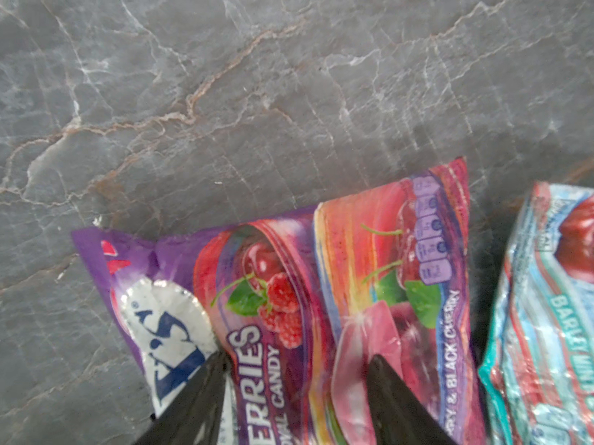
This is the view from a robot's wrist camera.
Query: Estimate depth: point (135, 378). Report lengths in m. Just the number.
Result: 0.118
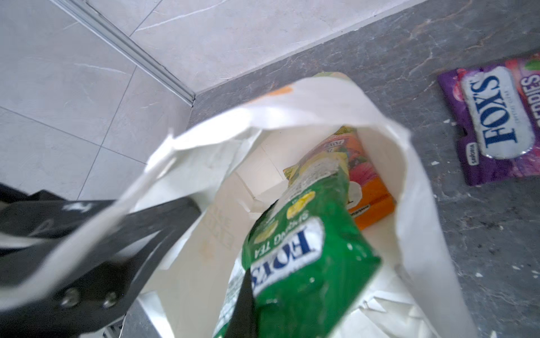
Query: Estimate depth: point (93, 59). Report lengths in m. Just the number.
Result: 0.516
